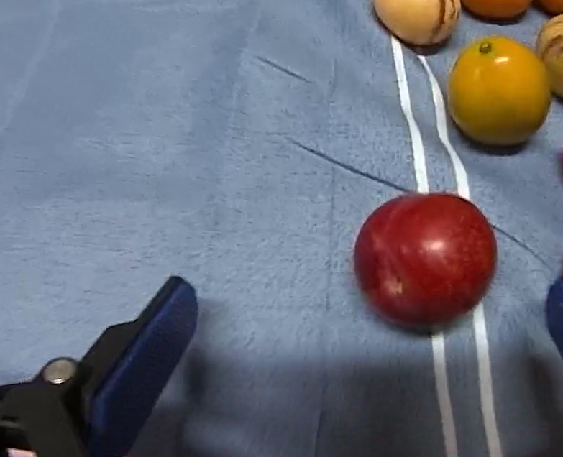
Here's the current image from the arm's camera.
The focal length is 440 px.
Q: how far apart the surface at <241, 414> and the surface at <13, 337>
Options: 4.2 cm | 8.8 cm
A: 8.8 cm
Q: Is the surface at <13, 337> further away from the camera than the surface at <461, 214>?
Options: No | Yes
A: Yes
Q: Looking at this photo, what's the depth of the surface at <245, 374>?
Options: 21.1 cm | 35.7 cm | 12.5 cm | 60.4 cm
A: 12.5 cm
Q: Say the depth of the surface at <119, 89>.
Options: 18.4 cm | 8.8 cm
A: 18.4 cm
Q: The surface at <241, 414> is how far from the camera?
Options: 11.8 cm | 17.9 cm
A: 11.8 cm
